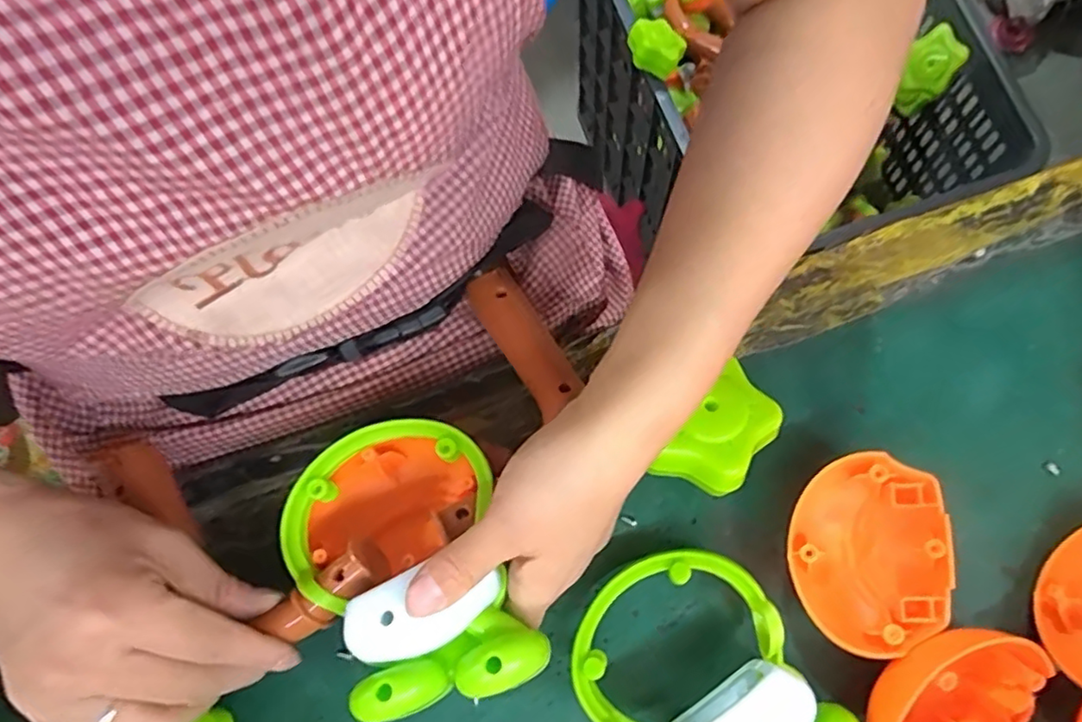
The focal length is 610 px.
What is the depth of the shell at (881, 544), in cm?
30.4
